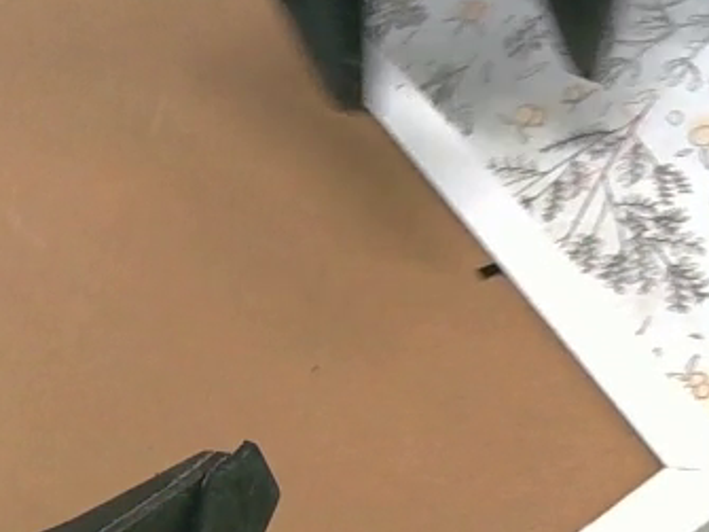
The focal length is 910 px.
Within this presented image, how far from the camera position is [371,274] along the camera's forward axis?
304 mm

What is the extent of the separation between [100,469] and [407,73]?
0.19m

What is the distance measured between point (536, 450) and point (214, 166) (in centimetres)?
17.8

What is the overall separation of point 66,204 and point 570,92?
0.663 feet

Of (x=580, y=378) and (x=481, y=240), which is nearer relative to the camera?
(x=580, y=378)

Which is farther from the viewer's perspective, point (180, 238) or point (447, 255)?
point (180, 238)

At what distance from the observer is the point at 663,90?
1.059 ft

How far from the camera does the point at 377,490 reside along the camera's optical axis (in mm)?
260

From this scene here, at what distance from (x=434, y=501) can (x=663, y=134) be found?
155 millimetres

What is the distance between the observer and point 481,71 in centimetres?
36.6

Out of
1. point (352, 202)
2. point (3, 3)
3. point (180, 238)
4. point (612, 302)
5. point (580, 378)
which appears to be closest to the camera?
point (580, 378)

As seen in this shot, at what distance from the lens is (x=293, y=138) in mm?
355

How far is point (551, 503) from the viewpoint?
0.23 meters

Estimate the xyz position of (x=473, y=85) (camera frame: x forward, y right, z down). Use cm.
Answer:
(36.4, 4.8, -7.1)

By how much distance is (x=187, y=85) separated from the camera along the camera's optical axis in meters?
0.40

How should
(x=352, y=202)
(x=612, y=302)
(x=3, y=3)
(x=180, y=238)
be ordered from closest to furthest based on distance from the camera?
(x=612, y=302), (x=352, y=202), (x=180, y=238), (x=3, y=3)

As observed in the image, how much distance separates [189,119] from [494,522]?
0.22 meters

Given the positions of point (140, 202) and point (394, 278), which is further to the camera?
point (140, 202)

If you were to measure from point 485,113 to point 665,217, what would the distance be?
89 millimetres

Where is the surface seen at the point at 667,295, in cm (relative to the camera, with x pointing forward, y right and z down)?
(27.7, 9.9, 0.9)

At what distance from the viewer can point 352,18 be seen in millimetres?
230

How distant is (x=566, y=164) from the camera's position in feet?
1.06

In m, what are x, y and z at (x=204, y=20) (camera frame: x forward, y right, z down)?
(0.417, -0.061, -0.104)
